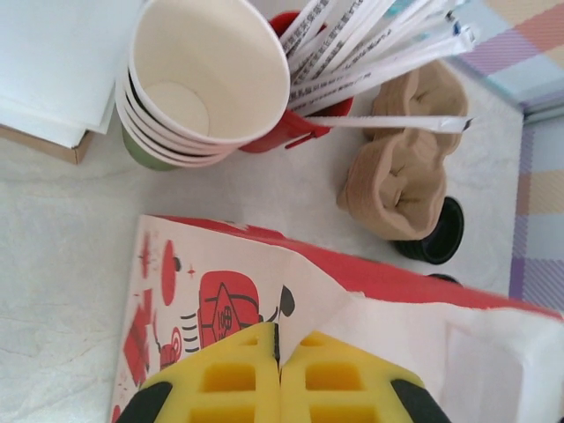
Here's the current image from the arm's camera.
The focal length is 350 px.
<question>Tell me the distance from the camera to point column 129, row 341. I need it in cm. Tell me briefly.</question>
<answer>The camera is separated from point column 129, row 341 by 28.6cm.</answer>
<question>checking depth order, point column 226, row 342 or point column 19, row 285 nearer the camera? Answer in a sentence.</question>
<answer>Out of point column 226, row 342 and point column 19, row 285, closest to the camera is point column 226, row 342.</answer>
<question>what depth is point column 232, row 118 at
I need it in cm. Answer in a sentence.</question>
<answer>The photo places point column 232, row 118 at a depth of 25.7cm.</answer>
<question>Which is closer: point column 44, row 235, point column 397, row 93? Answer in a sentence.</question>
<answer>Of point column 44, row 235 and point column 397, row 93, the one in front from the camera's view is point column 44, row 235.</answer>
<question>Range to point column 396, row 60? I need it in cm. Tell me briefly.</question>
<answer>The camera is separated from point column 396, row 60 by 27.3cm.</answer>
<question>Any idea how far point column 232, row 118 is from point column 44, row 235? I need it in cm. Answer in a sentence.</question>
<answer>distance from point column 232, row 118 to point column 44, row 235 is roughly 18.5cm</answer>
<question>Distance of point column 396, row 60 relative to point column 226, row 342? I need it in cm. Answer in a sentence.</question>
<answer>The 3D distance between point column 226, row 342 and point column 396, row 60 comes to 26.7cm.</answer>
